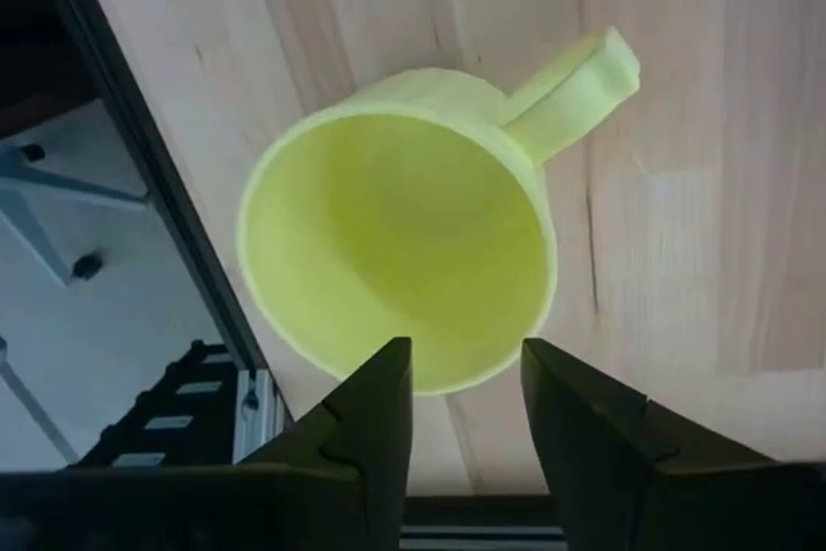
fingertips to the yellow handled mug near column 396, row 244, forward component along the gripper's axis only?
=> Approx. 10.4 cm.
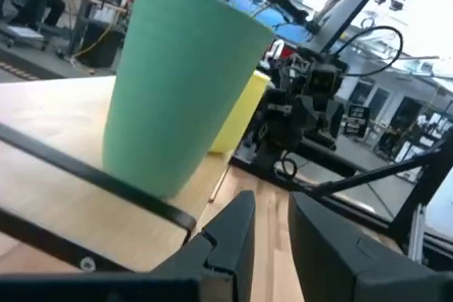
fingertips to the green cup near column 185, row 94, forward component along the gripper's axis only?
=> Approx. 9.0 cm.
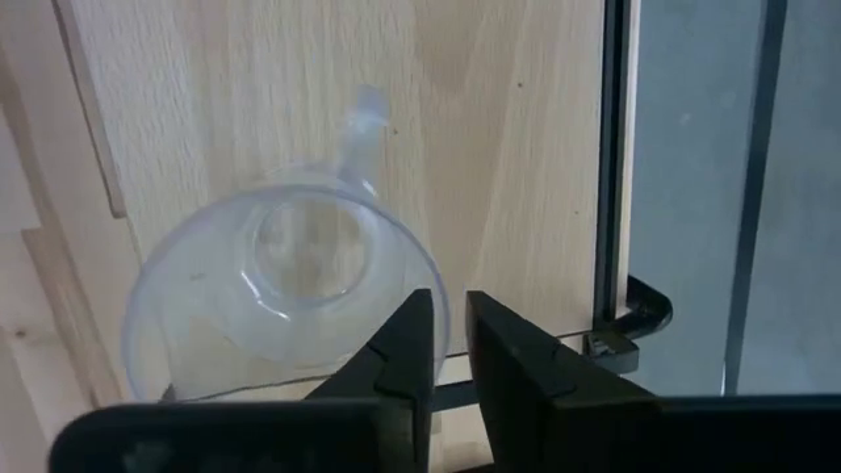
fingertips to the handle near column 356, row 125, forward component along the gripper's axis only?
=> Approx. 7.8 cm.
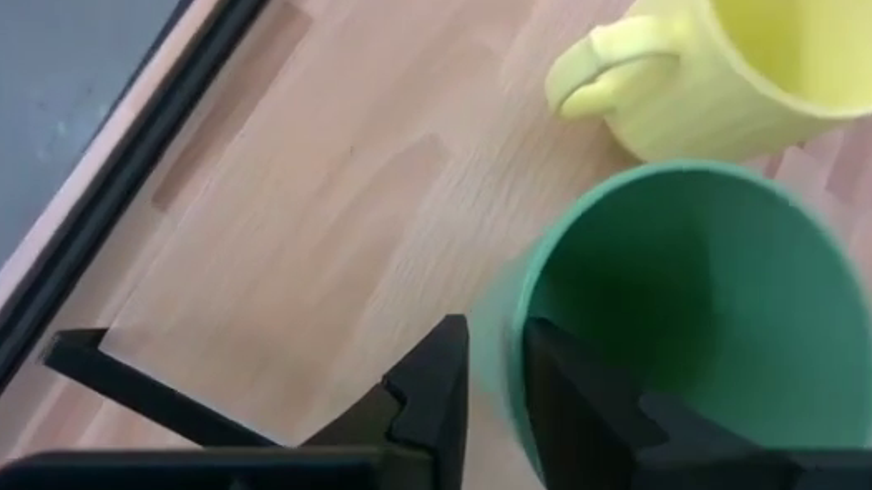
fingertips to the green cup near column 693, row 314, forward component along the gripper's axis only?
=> Approx. 4.7 cm.
